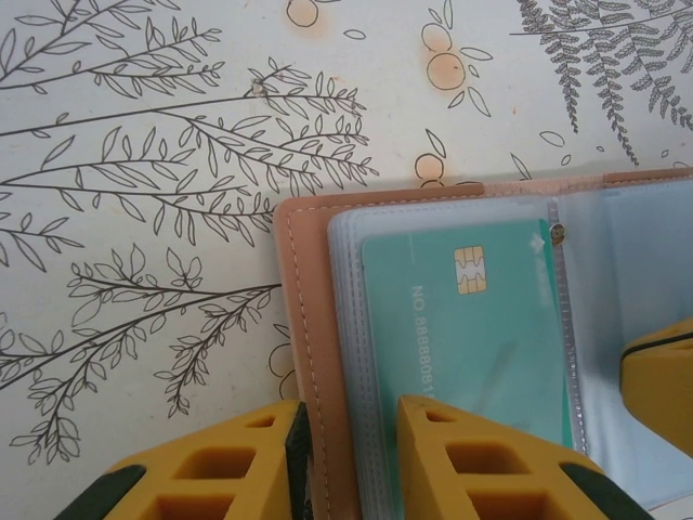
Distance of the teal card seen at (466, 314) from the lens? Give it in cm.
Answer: Its depth is about 10.4 cm.
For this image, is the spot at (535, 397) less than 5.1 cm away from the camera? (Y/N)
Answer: N
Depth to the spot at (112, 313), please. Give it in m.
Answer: Approximately 0.090 m.
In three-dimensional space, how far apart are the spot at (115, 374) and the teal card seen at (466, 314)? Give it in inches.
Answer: Around 3.2 in.
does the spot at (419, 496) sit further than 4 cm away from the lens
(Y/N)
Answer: Y
